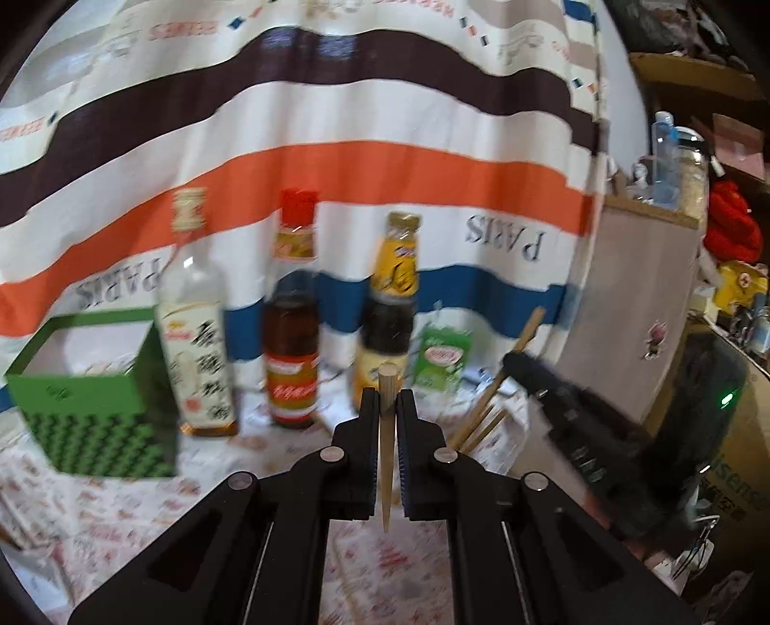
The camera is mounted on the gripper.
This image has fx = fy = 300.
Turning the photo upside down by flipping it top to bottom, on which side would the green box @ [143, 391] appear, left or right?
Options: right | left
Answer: left
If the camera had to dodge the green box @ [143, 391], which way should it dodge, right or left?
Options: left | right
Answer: right
